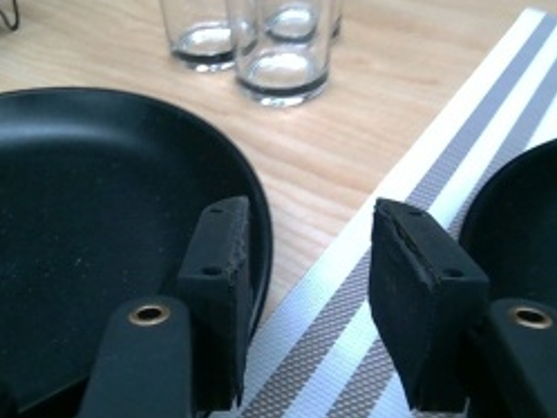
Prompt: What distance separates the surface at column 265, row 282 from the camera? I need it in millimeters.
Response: about 143 millimeters

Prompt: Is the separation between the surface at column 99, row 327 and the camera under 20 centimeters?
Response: yep

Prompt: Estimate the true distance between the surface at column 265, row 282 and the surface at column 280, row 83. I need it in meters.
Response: about 0.162 meters

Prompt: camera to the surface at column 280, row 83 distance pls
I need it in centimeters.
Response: about 27.6 centimeters

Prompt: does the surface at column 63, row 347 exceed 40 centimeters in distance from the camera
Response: nope

